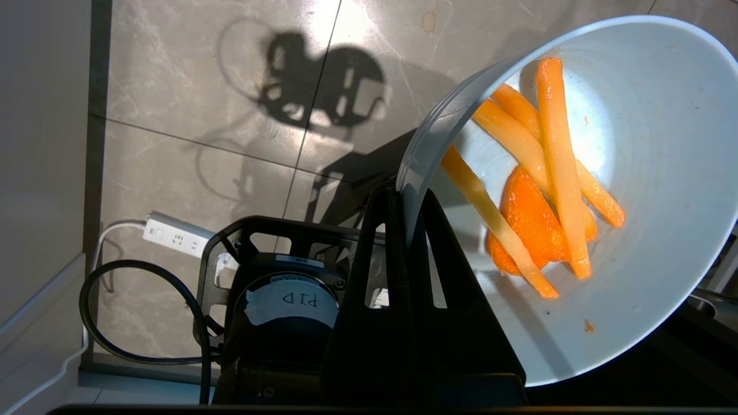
What distance is point column 263, row 31 from the camera at? Give it in inches. Digits only.

27.2

Distance of point column 281, row 171 from camera < 20 inches? Yes or no?

no

From the camera's viewpoint, is point column 36, row 168 closer in than point column 446, row 34? Yes or no?

yes

Please determine how far apart point column 407, row 41 and point column 446, row 34 are. Give it in inches. Digits only.

3.1

Which sits further from the lens, point column 56, row 395 or point column 19, row 395?

point column 56, row 395

